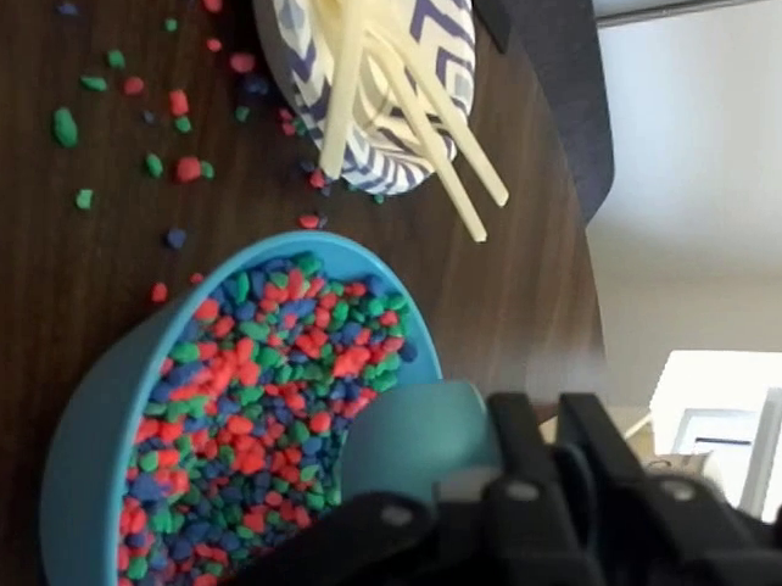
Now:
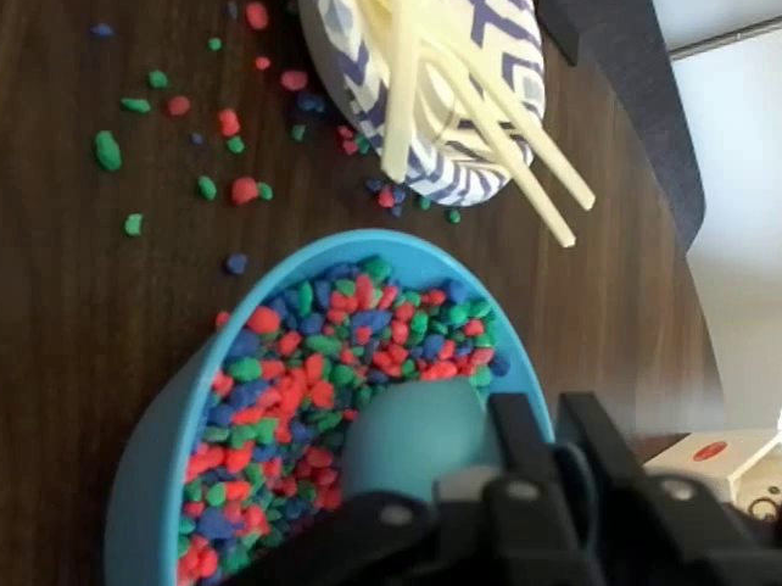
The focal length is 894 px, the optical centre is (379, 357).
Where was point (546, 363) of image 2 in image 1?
[449, 337]
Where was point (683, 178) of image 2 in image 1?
[595, 146]
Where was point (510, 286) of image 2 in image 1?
[423, 263]
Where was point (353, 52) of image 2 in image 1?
[302, 51]
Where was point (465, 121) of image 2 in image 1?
[397, 109]
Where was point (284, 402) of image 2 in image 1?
[215, 381]
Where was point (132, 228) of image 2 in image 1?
[82, 202]
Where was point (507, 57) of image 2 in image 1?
[442, 52]
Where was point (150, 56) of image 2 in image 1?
[110, 35]
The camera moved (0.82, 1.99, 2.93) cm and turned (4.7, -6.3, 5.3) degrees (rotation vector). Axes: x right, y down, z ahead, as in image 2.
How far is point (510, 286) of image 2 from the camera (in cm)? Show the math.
Same point in image 1: (423, 263)
Lens distortion: small
Without the rotation = (423, 263) rotated by (-4.7, 6.3, -5.3) degrees = (516, 328)
Disparity in y = 328 - 286 = 42 px
Pixels from centre = 328 - 357 = -29 px
Depth = (focal length × move down - pixels from centre × move ahead) / disparity = (894 × 1.99 - (-29) × 2.93) / 42 = (1779.06 - (-84.97)) / 42 = 1864.03 / 42 = 44.4 cm
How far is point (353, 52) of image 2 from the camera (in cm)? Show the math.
Same point in image 1: (302, 51)
Lens distortion: small
Without the rotation = (302, 51) rotated by (-4.7, 6.3, -5.3) degrees = (377, 136)
Disparity in y = 136 - 52 = 84 px
Pixels from centre = 136 - 357 = -221 px
Depth = (focal length × move down - pixels from centre × move ahead) / disparity = (894 × 1.99 - (-221) × 2.93) / 84 = (1779.06 - (-647.53)) / 84 = 2426.59 / 84 = 28.9 cm
